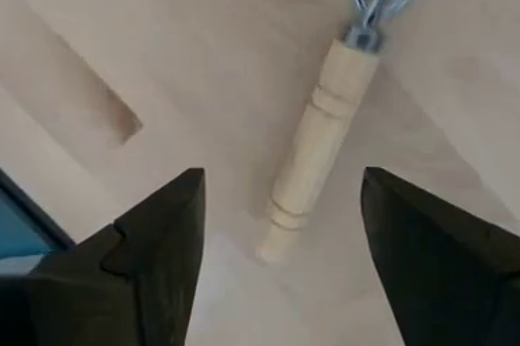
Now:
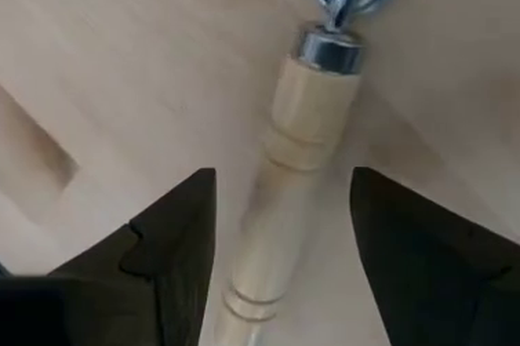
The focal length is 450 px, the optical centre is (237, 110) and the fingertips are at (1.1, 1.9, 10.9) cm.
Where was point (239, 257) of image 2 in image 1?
[288, 181]
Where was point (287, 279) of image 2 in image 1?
[316, 198]
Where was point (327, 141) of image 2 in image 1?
[354, 100]
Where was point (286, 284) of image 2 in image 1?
[315, 202]
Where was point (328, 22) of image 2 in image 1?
[363, 21]
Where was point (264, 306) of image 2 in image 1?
[299, 218]
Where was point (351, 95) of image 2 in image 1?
[373, 70]
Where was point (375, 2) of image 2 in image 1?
[395, 9]
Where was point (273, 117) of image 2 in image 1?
[325, 82]
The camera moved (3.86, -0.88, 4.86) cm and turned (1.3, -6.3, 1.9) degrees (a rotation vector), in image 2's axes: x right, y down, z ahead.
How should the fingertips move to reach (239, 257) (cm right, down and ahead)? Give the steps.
Same point in image 1: (288, 181)
Lens distortion: small
With the camera's turn undone = (288, 181) rotated by (-1.3, 6.3, -1.9) degrees = (342, 190)
Shift in x = 342 - 239 = 103 px
Pixels from centre = 342 - 237 = 105 px
Depth = (focal length × move right - pixels from centre × move ahead) / shift = (450 × 3.86 - 105 × 4.86) / 103 = (1737 - 510.3) / 103 = 1226.7 / 103 = 11.9 cm
Right of the camera = (x - centre x) × depth / focal length = (239 - 237) × 11.9 / 450 = 0.1 cm
Down from the camera = (y - centre y) × depth / focal length = (257 - 110) × 11.9 / 450 = 3.9 cm
From the fingertips = (right, down, depth) - fingertips = (0.1, 3.9, 11.9) - (1.1, 1.9, 10.9) = (-1.0, 2.0, 1.0) cm
Between the fingers? no
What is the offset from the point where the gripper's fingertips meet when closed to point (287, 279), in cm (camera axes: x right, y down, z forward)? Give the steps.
Same point in image 1: (316, 198)
Lens distortion: small
With the camera's turn undone = (316, 198) rotated by (-1.3, 6.3, -1.9) degrees = (372, 208)
Shift in x = 372 - 287 = 85 px
Pixels from centre = 372 - 237 = 135 px
Depth = (focal length × move right - pixels from centre × move ahead) / shift = (450 × 3.86 - 135 × 4.86) / 85 = (1737 - 656.1) / 85 = 1080.9 / 85 = 12.7 cm
Right of the camera = (x - centre x) × depth / focal length = (287 - 237) × 12.7 / 450 = 1.4 cm
Down from the camera = (y - centre y) × depth / focal length = (279 - 110) × 12.7 / 450 = 4.8 cm
From the fingertips = (right, down, depth) - fingertips = (1.4, 4.8, 12.7) - (1.1, 1.9, 10.9) = (0.3, 2.9, 1.8) cm
Between the fingers? no
